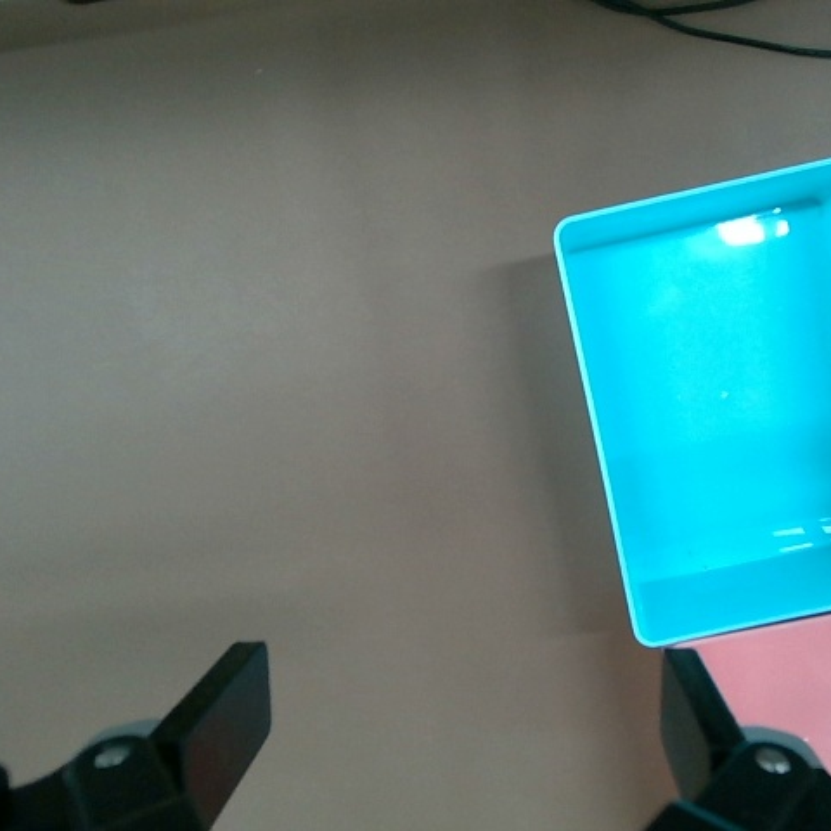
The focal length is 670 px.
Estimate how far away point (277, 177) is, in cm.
56.9
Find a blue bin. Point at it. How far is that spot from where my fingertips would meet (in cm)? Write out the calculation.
Where the fingertips would meet: pixel (470, 662), depth ≈ 16.4 cm
Blue bin: pixel (743, 312), depth ≈ 56.9 cm
Forward = object depth - fingertip depth = 56.9 - 16.4 = 40.5 cm
Right of the fingertips ≈ 20.5 cm
Down from the fingertips ≈ -15.0 cm
Straight-line distance = sqrt(forward^2 + right^2 + down^2) = sqrt(40.5^2 + 20.5^2 + (-15.0)^2) = 47.8 cm
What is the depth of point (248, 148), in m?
0.57
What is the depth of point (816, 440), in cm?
57.8
